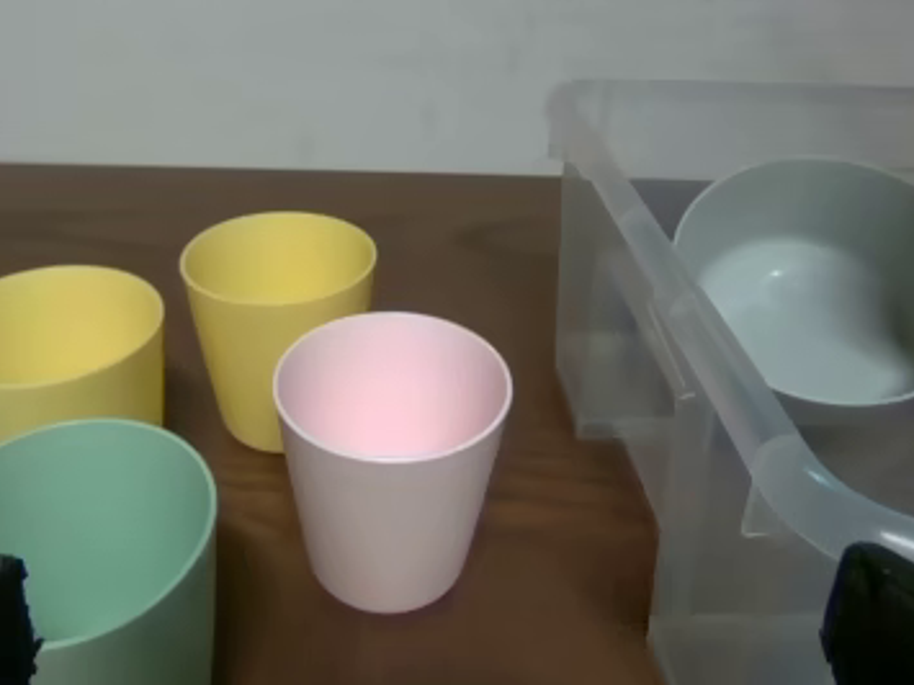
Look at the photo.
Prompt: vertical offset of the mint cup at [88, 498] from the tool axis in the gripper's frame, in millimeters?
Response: down 93 mm

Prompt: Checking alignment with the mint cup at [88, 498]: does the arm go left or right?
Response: left

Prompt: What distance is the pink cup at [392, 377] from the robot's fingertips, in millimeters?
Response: 209 mm

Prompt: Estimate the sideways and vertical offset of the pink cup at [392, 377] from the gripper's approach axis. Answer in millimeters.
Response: left 7 mm, then down 87 mm

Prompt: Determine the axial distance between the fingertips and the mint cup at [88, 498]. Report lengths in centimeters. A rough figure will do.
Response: 13 cm

